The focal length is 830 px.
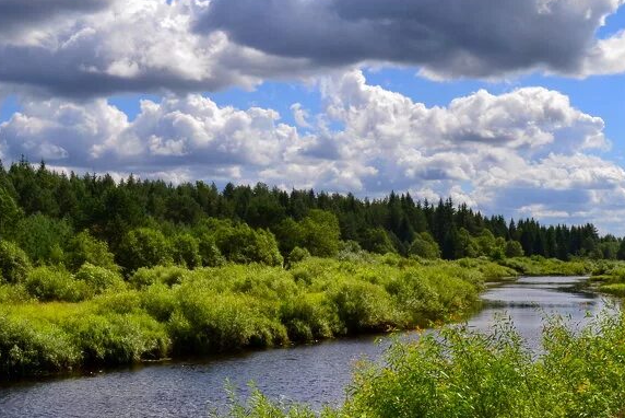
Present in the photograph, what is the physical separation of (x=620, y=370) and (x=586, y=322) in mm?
21841

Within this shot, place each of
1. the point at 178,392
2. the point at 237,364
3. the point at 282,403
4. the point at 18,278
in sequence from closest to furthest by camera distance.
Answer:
the point at 282,403 < the point at 178,392 < the point at 237,364 < the point at 18,278

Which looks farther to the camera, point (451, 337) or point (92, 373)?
point (92, 373)

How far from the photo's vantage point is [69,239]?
7698 cm

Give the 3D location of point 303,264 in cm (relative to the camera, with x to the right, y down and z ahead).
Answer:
(-74, 409, 6178)

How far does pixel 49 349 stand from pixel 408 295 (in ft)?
87.3

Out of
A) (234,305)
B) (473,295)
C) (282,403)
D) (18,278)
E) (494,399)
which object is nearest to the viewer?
(494,399)

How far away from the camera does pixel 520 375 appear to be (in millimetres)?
11264

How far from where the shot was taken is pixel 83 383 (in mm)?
29292

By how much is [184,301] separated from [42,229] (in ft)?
129

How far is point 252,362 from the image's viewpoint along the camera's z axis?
34677 mm

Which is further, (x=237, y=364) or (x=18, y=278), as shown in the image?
(x=18, y=278)

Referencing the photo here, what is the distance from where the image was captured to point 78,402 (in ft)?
84.0

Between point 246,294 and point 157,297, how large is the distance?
6.69m

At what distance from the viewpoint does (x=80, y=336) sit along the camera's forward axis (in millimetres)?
33767

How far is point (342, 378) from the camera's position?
96.4 ft

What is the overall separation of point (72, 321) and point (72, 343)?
164 centimetres

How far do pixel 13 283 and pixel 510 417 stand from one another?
43.0 m

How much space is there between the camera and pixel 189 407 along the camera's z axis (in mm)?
24640

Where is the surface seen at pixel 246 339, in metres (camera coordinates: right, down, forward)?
(-3.22, 6.27, 39.87)

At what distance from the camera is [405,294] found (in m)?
53.2

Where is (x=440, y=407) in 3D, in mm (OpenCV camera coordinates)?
(1607, 2494, 10582)
